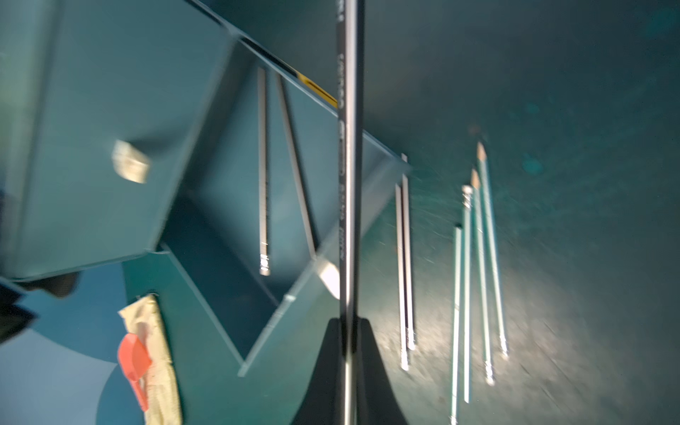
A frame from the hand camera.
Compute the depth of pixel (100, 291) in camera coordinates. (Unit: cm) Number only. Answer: 53.3
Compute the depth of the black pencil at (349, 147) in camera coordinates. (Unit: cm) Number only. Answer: 7.0
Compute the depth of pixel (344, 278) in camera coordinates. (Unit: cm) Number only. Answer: 8.4
